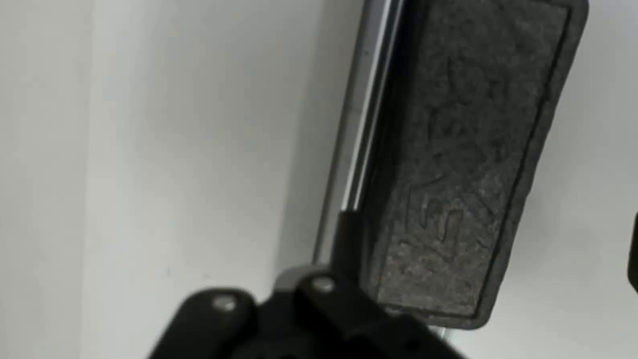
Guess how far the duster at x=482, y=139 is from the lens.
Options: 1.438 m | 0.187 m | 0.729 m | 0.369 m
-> 0.187 m
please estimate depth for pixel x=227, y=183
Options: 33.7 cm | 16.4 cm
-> 33.7 cm
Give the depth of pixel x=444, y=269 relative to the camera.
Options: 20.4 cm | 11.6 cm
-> 20.4 cm
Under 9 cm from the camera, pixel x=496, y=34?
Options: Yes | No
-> No
